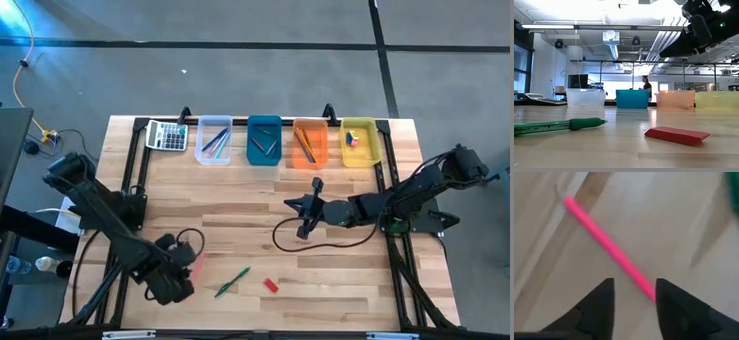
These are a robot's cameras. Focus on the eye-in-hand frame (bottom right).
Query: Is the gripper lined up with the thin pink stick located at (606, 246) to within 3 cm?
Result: Yes.
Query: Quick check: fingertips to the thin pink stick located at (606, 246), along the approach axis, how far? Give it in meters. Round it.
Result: 0.06 m.
